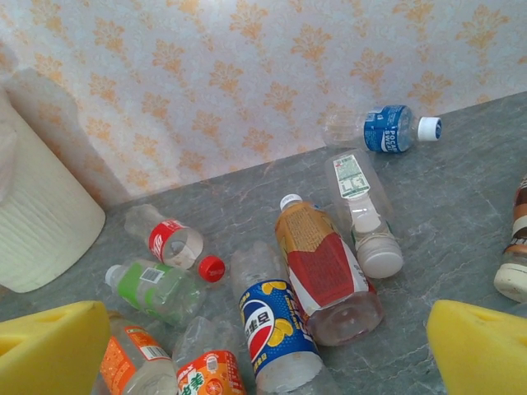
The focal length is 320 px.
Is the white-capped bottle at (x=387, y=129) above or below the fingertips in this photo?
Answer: Above.
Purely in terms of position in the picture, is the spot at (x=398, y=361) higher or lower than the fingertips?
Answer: Lower.
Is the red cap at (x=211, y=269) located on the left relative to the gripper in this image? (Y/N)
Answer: Y.
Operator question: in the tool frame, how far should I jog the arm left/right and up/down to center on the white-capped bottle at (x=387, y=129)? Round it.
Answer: Right by 16 cm and down by 3 cm.
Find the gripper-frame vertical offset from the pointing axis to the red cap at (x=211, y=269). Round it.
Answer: Down by 17 cm.
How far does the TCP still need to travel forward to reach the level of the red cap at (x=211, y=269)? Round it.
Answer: 23 cm.
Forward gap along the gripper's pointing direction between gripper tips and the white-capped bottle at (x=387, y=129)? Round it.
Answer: 35 cm.
